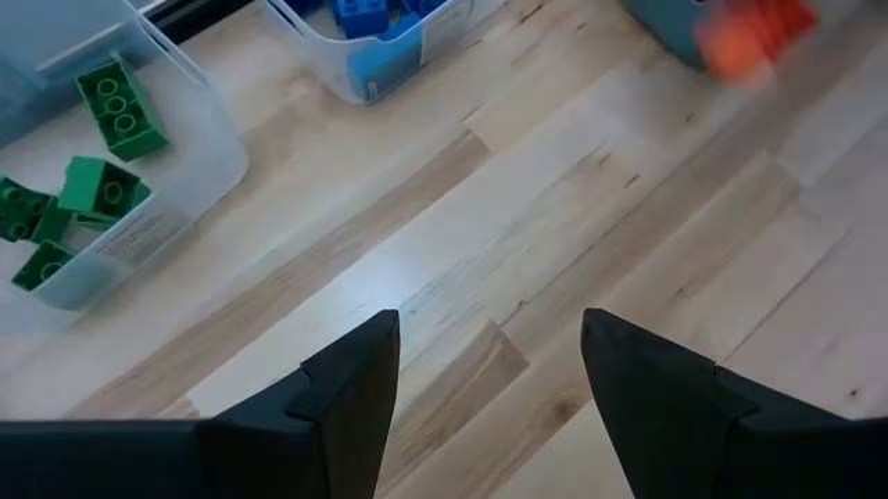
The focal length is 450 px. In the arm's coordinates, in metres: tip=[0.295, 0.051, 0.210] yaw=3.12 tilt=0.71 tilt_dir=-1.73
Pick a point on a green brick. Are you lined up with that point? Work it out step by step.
Green brick: pixel (50, 257)
Going straight down, the gripper lands at: (429, 386)
Offset right in the picture ~ -0.241 m
Offset up in the picture ~ 0.073 m
Picture right, in the arm's axes = (cos(yaw), sin(yaw)) = (cos(3.12), sin(3.12)) = (-1.000, 0.022)
Picture up, in the arm's axes = (-sin(yaw), cos(yaw)) = (-0.022, -1.000)
Move = offset right * picture right + offset up * picture up = -0.241 * (-1.000, 0.022) + 0.073 * (-0.022, -1.000) = (0.239, -0.078) m
Goal = tip + move = (0.295, 0.051) + (0.239, -0.078) = (0.534, -0.027) m
Distance to move = sqrt(0.239**2 + (-0.078)**2) = 0.251 m
Lined up (within 0.02 m)? 0.251 >= 0.02, so no
